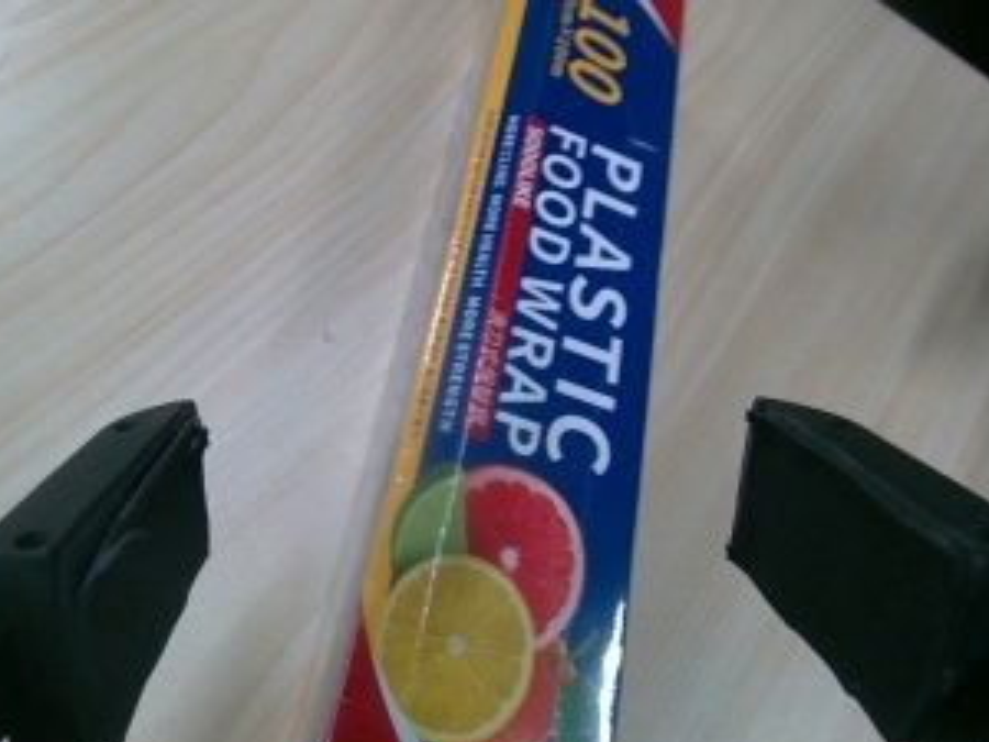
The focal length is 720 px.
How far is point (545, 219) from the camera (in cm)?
15.9
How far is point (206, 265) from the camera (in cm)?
19.9
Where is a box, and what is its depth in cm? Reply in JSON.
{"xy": [482, 667], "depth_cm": 12.3}
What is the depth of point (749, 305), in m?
0.23
